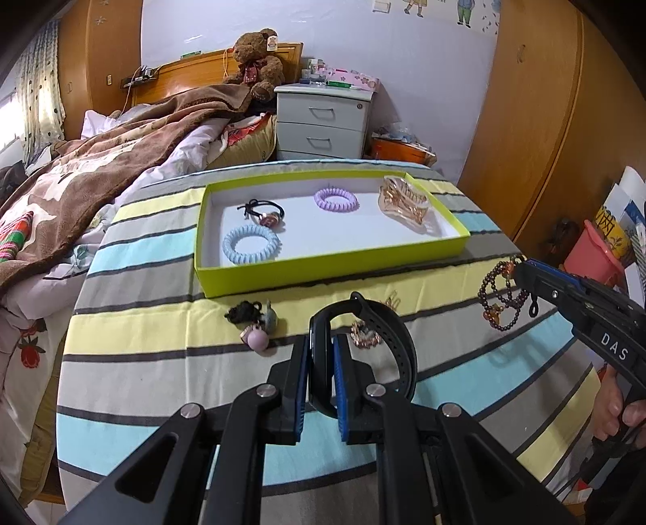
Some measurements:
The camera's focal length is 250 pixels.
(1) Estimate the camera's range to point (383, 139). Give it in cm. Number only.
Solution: 112.0
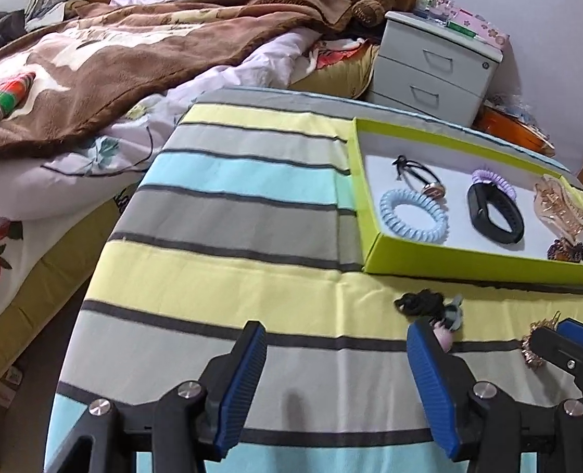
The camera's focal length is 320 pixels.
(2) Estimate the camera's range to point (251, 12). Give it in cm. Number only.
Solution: 83.8
